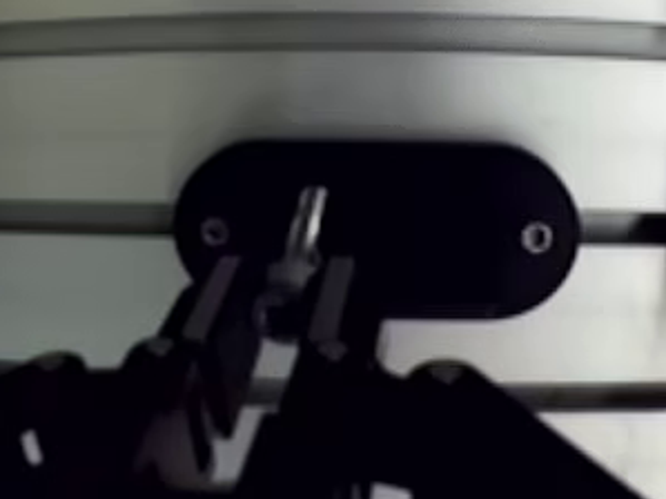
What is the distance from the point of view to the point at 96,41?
0.738ft

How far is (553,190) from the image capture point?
20.6cm

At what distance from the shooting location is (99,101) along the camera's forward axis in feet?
0.733

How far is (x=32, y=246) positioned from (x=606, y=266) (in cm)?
16.1

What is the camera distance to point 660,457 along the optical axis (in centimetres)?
23.6

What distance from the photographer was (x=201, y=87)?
0.219 m

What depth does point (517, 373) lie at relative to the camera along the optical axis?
0.232m

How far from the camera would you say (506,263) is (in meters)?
0.210

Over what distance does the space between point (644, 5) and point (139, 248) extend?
150 millimetres

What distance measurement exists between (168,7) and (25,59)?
0.045 metres

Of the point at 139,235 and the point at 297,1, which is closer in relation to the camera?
the point at 297,1

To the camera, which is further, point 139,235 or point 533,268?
point 139,235

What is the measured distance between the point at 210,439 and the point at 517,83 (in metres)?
0.119

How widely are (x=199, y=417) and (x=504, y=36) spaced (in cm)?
12.8

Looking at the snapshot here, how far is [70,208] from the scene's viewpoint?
23.9 centimetres

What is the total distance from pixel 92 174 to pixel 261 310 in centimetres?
8.3

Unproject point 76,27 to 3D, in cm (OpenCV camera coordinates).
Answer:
(-7.2, -6.0, 22.4)

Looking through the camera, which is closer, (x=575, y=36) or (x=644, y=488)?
(x=575, y=36)

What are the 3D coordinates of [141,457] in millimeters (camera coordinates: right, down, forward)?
(-26, 28, 112)

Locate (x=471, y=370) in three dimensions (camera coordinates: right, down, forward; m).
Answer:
(0.021, 0.019, 0.130)

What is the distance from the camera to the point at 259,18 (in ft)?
0.717
